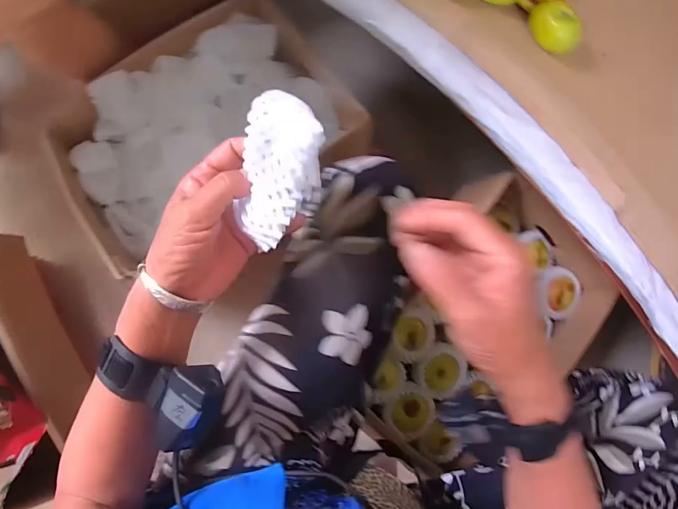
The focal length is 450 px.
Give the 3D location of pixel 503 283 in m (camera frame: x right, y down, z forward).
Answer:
(0.091, 0.016, 0.239)

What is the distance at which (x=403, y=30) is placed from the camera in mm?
431

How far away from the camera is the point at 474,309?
24.2 centimetres

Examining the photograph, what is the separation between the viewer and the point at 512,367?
0.241 metres

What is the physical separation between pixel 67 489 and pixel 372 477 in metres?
0.267

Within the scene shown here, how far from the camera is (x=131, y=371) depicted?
0.267 metres

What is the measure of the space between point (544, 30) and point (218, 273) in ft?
1.433

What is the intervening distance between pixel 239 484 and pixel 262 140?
23.4cm

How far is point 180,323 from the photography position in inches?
11.09

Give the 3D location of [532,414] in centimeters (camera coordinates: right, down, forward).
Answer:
(12.4, 10.1, 25.6)

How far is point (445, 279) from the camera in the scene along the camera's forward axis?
246 millimetres

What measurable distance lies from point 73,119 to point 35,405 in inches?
15.11

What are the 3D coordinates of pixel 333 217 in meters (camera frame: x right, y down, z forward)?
(-0.004, -0.028, 0.347)

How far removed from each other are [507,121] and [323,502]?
1.291ft

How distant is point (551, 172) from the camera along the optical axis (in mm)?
440

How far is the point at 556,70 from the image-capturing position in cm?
44.3

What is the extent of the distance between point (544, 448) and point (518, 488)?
5.7 centimetres

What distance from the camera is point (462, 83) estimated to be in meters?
0.434
